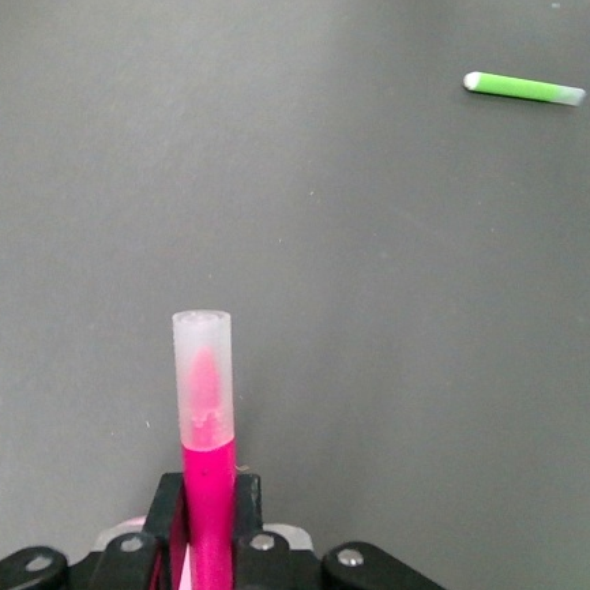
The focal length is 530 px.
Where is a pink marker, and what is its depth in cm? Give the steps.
Pixel: (203, 331)
Edges: (186, 481), (233, 479)
Span in pixels = √((233 - 186)² + (481 - 479)²) = 47 px
Actual span ≈ 1.3 cm
Depth = focal length × actual span / span in pixels = 530 × 1.3 / 47 = 14.7 cm
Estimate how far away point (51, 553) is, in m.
0.12
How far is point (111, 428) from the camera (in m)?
0.31
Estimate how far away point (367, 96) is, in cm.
44.4
